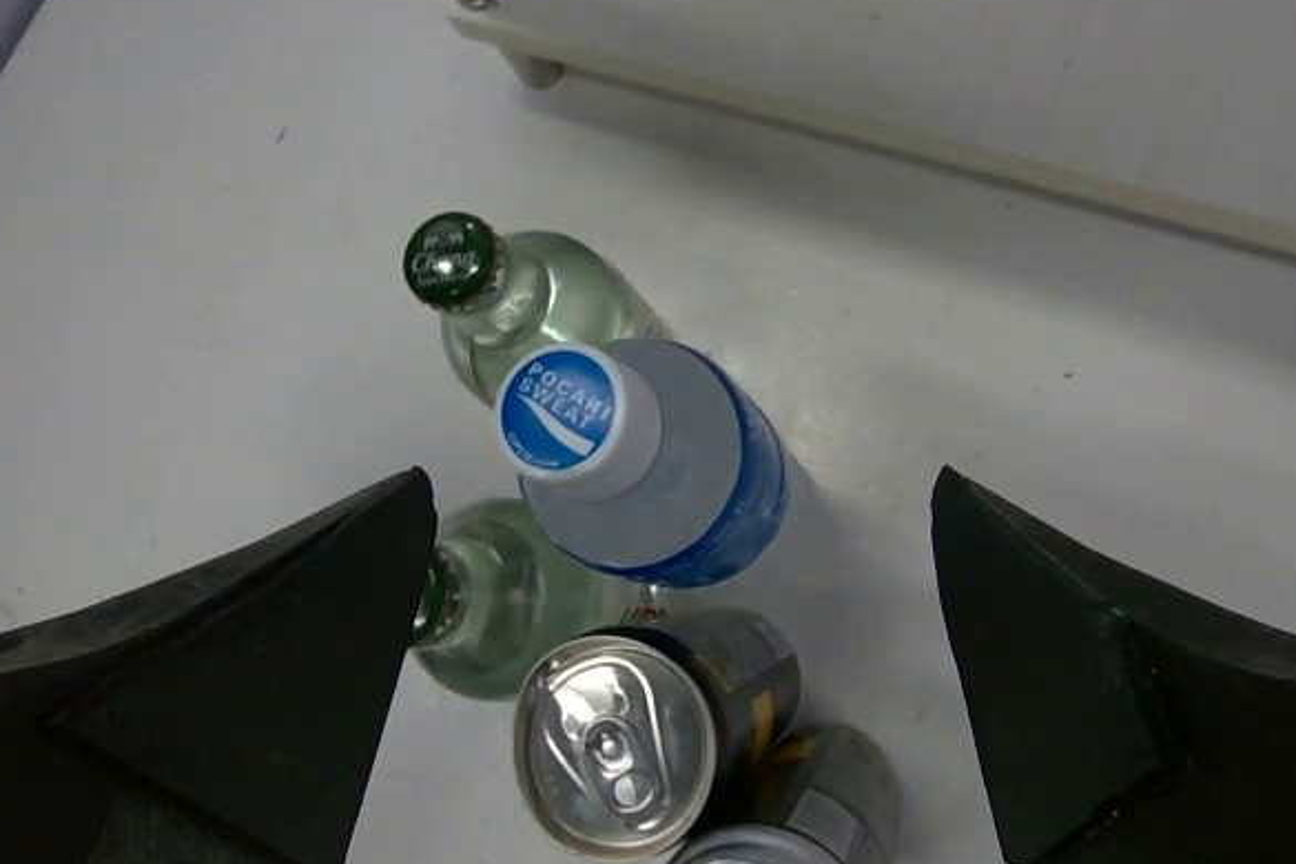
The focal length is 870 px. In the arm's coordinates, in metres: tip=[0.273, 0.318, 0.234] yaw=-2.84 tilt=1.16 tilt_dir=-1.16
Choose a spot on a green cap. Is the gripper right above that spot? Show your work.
Green cap: at (453, 253)
Spot straight below the gripper: (832, 572)
Offset right in the picture ≈ -0.078 m
Offset up in the picture ≈ 0.073 m
Picture right, in the arm's axes = (cos(yaw), sin(yaw)) = (cos(-2.84), sin(-2.84)) = (-0.955, -0.297)
Picture up, in the arm's axes = (-sin(yaw), cos(yaw)) = (0.297, -0.955)
Move = offset right · picture right + offset up · picture up = -0.078 · (-0.955, -0.297) + 0.073 · (0.297, -0.955) = (0.096, -0.047) m
Target = tip + move = (0.273, 0.318) + (0.096, -0.047) = (0.369, 0.271) m
Length of the move = √(0.096² + (-0.047)²) = 0.107 m
Lined up (within 0.02 m)? 0.107 ≥ 0.02, so no
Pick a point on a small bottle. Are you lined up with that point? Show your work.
Small bottle: at (506, 597)
Spot straight below the gripper: (832, 572)
Offset right in the picture ≈ -0.076 m
Offset up in the picture ≈ -0.014 m
Picture right, in the arm's axes = (cos(yaw), sin(yaw)) = (cos(-2.84), sin(-2.84)) = (-0.955, -0.297)
Picture up, in the arm's axes = (-sin(yaw), cos(yaw)) = (0.297, -0.955)
Move = offset right · picture right + offset up · picture up = -0.076 · (-0.955, -0.297) + (-0.014) · (0.297, -0.955) = (0.068, 0.036) m
Target = tip + move = (0.273, 0.318) + (0.068, 0.036) = (0.341, 0.354) m
Length of the move = √(0.068² + 0.036²) = 0.077 m
Lined up (within 0.02 m)? 0.077 ≥ 0.02, so no
